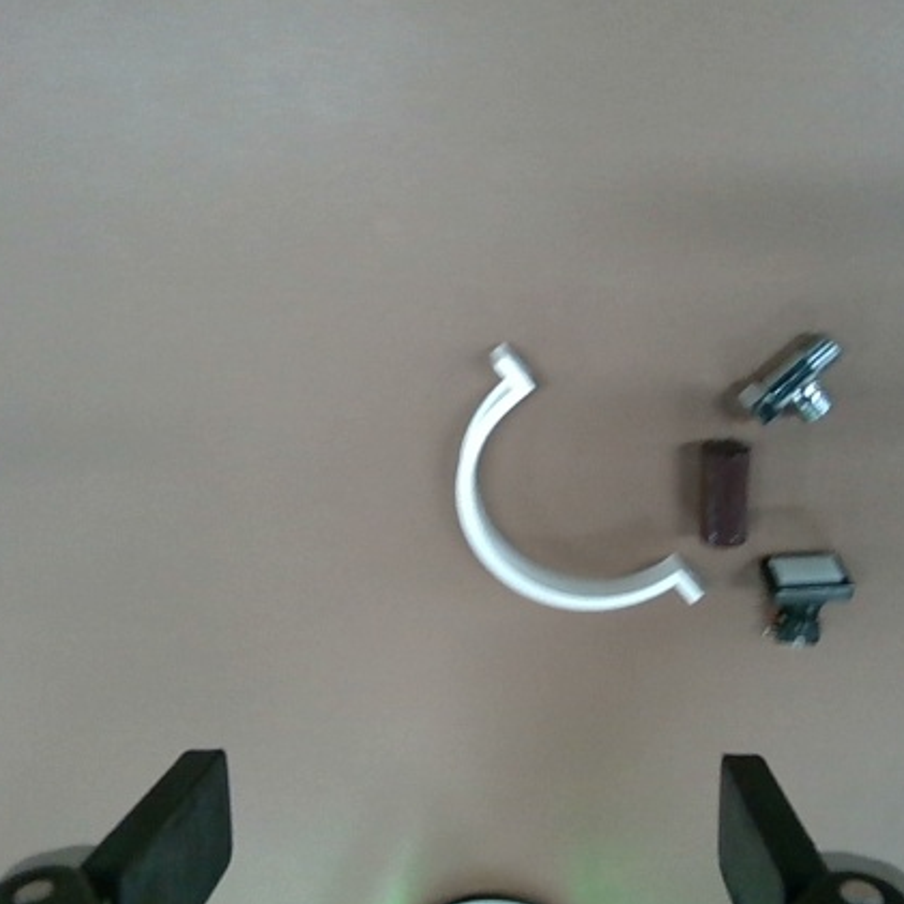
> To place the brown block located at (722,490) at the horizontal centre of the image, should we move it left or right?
left
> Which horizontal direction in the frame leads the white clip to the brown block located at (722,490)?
right
